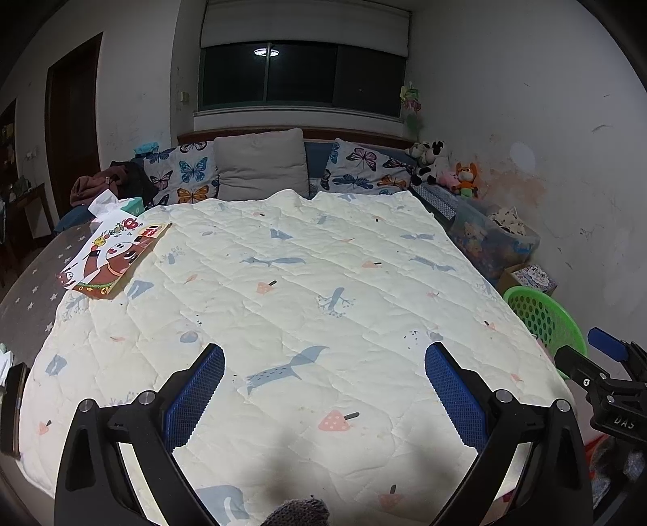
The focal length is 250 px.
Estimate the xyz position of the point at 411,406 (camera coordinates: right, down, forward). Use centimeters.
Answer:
(8.9, 13.2, 21.4)

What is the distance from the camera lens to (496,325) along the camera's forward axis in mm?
309

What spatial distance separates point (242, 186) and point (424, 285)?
139.8cm

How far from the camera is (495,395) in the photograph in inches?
2.48

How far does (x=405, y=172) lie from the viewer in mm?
1578

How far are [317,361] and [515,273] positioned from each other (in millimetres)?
1068

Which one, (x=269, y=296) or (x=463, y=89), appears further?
(x=463, y=89)

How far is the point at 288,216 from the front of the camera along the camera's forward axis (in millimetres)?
549

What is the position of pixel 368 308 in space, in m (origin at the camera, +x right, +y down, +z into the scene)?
(0.061, 0.044, 0.328)

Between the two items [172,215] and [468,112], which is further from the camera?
[468,112]

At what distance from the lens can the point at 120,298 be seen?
294 mm

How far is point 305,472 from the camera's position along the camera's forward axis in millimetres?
159

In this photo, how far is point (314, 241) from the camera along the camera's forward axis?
1.509ft

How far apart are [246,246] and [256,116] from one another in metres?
2.102

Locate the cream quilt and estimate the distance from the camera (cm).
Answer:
[291, 291], 34.3 cm

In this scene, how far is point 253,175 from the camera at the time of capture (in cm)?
144.0

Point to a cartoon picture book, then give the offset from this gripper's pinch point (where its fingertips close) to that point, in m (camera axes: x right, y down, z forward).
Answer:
(108, 254), offset (-0.428, -0.076, 0.230)

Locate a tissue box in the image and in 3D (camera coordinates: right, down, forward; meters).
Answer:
(132, 204), at (-0.500, -0.186, 0.493)

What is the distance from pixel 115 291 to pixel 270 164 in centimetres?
133.7

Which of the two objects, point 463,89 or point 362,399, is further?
point 463,89
